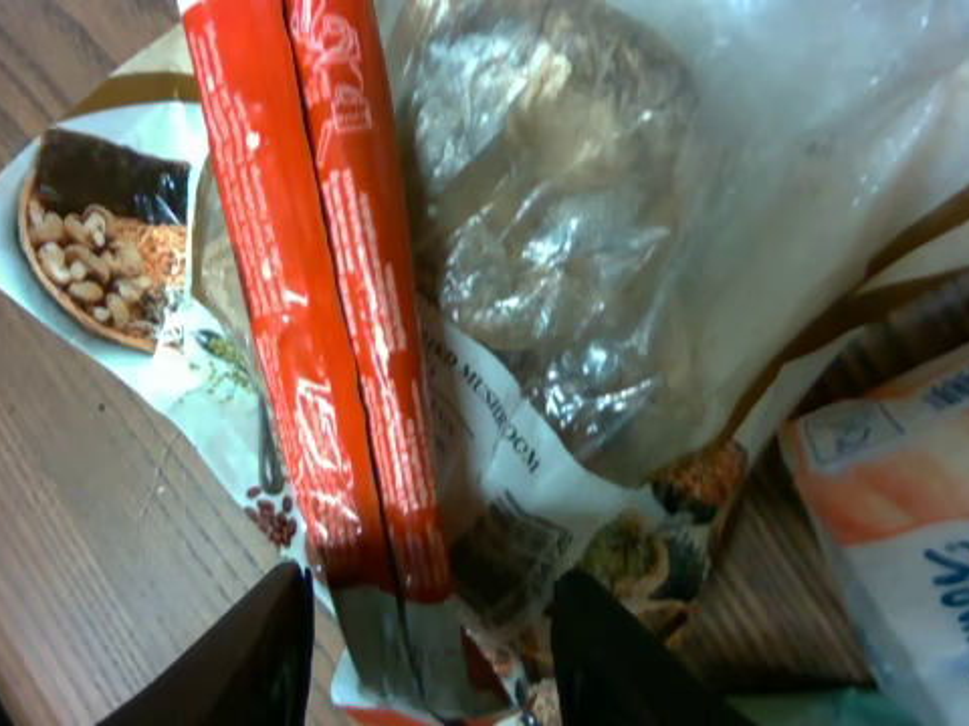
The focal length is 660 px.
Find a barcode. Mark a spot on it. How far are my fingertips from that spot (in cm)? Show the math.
Where the fingertips would meet: at (436, 600), depth: about 9.5 cm
Barcode: at (505, 555), depth: about 9.7 cm
Forward = object depth - fingertip depth = 9.7 - 9.5 = 0.2 cm
Right of the fingertips: about 1.0 cm
Down from the fingertips: about -0.6 cm
Straight-line distance = sqrt(forward^2 + right^2 + down^2) = sqrt(0.2^2 + 1.0^2 + (-0.6)^2) = 1.2 cm
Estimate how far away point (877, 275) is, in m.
0.09
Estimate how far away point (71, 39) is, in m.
0.16
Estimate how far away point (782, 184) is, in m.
0.09
